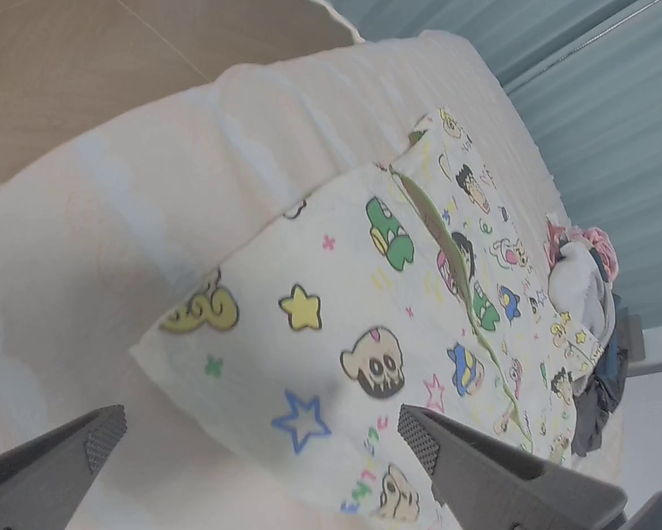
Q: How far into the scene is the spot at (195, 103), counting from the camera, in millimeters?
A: 145 mm from the camera.
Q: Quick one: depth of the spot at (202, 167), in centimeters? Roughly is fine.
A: Looks like 13 cm.
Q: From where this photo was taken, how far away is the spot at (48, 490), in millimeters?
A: 34 mm.
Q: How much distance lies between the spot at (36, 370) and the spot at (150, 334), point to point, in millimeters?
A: The distance is about 45 mm.
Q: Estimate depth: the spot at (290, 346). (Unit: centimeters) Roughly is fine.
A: Close to 12 cm.
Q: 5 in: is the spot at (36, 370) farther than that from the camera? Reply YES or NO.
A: NO
